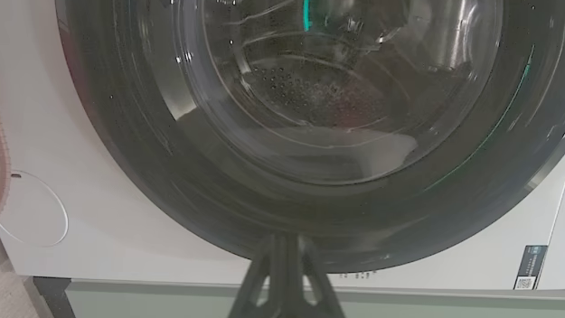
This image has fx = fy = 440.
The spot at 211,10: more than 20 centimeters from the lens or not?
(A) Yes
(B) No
A
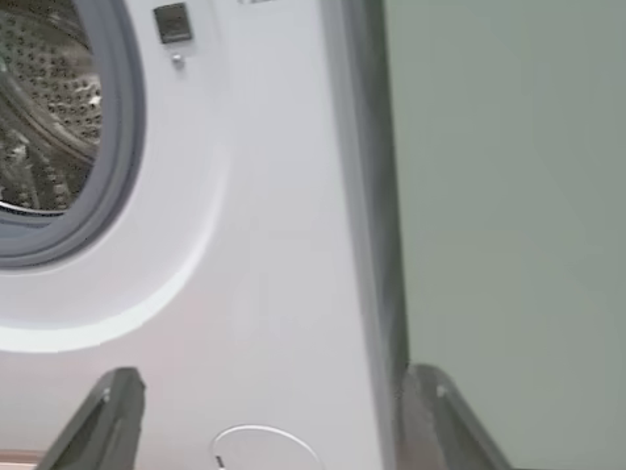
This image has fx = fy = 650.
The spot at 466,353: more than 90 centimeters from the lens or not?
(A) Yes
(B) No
B
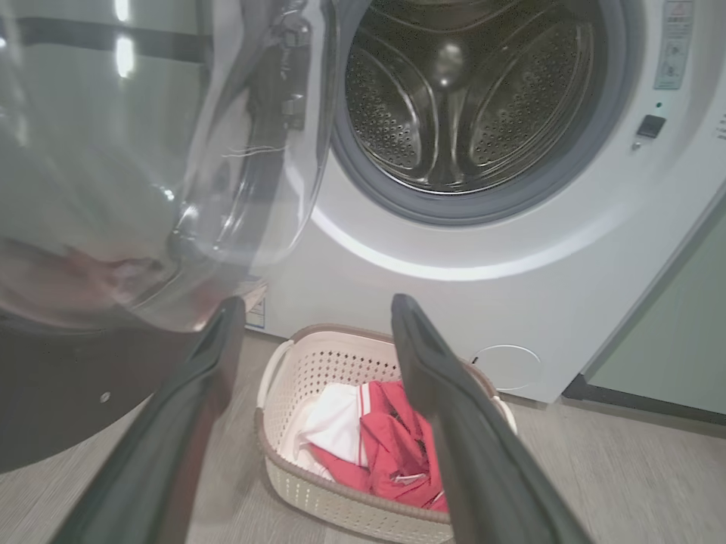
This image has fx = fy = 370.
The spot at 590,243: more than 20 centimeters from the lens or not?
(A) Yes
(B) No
A
